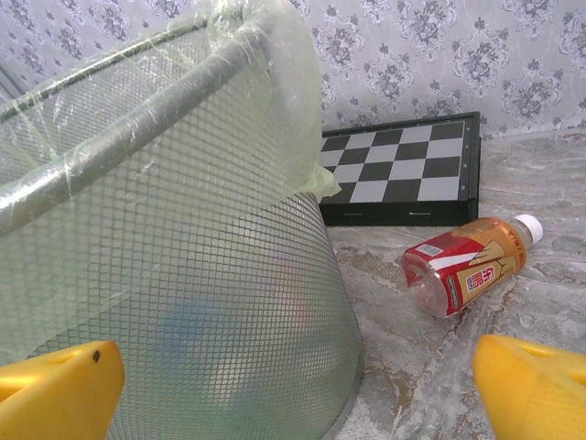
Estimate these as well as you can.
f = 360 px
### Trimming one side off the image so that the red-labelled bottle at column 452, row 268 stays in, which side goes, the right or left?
left

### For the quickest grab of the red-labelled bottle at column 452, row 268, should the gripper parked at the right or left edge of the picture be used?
right

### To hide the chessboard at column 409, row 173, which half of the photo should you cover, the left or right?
right

